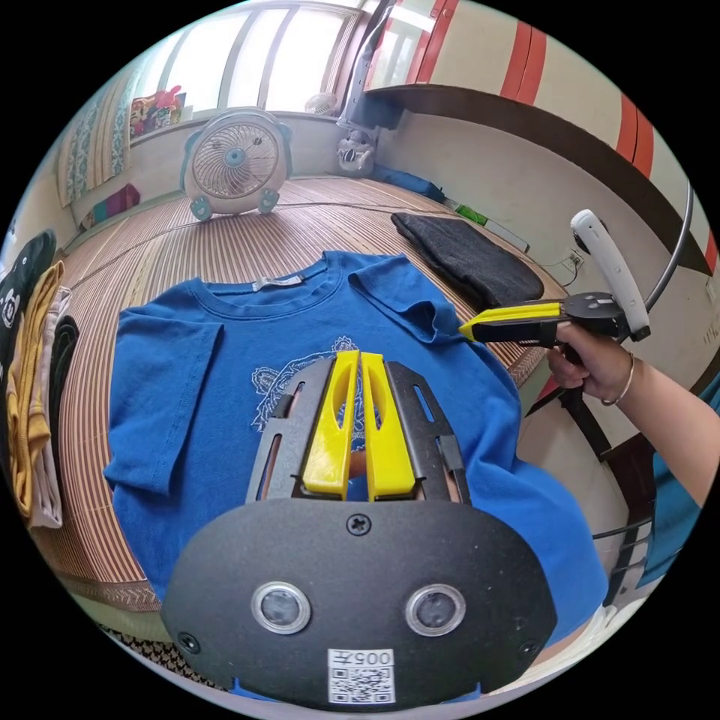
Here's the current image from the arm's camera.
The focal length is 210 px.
0.4 meters — is the spot at (259, 285) closer than that to the camera?
1) Yes
2) No
1
The spot at (426, 328) or the spot at (318, 212), farther from camera?
1) the spot at (426, 328)
2) the spot at (318, 212)
2
Find the depth of the spot at (280, 463).
1) 0.04 meters
2) 0.07 meters
2
Between the spot at (318, 212) and the spot at (360, 201), what's the distance?
1) 0.56 meters
2) 0.28 meters
2
Which of the spot at (360, 201) and the spot at (394, 219) is at the greater distance from the camera?
1) the spot at (360, 201)
2) the spot at (394, 219)
1
Tell me the distance from the camera to the spot at (290, 318).
1) 0.52 meters
2) 0.25 meters
2
